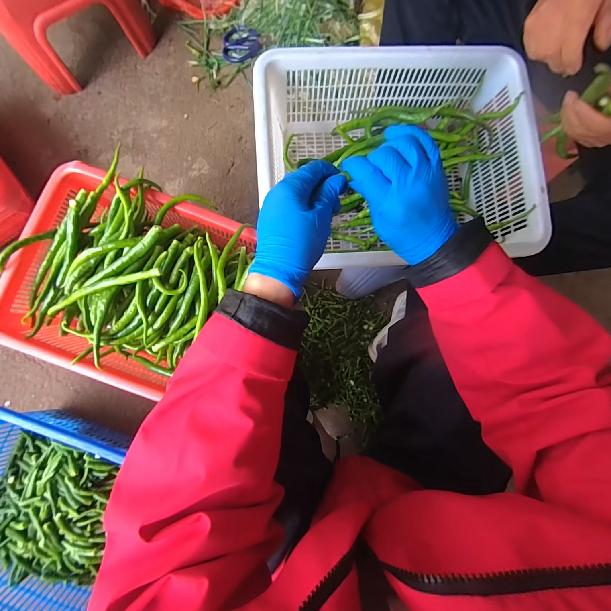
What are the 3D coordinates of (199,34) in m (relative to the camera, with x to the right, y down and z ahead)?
(-0.311, -0.794, 0.833)

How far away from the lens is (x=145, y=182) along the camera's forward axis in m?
0.52

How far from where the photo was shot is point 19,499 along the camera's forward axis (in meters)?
0.62

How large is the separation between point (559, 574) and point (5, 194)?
3.224ft

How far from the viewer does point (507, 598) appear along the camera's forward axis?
142mm

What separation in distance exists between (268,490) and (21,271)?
59.9cm

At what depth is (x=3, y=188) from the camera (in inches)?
23.97

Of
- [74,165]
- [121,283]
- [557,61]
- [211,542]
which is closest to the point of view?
[211,542]

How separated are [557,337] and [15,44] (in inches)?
46.84

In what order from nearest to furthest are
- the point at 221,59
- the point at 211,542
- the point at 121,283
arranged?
the point at 211,542 < the point at 121,283 < the point at 221,59

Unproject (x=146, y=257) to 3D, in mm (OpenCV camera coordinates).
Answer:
(-283, -85, 506)

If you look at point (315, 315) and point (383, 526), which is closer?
point (383, 526)

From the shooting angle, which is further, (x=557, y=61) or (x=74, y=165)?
(x=74, y=165)

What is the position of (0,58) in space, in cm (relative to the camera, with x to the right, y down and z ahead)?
(-85.8, -69.5, 80.0)

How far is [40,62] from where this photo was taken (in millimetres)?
708

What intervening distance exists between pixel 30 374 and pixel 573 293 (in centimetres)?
156.8

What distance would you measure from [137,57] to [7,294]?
0.77m

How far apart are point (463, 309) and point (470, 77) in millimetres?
493

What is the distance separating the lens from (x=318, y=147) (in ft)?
1.88

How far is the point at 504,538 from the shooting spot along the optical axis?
0.19 metres

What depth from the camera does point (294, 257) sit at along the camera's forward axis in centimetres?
21.8

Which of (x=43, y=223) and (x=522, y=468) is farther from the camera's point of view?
(x=43, y=223)

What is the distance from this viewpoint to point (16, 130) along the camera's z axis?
2.560 feet
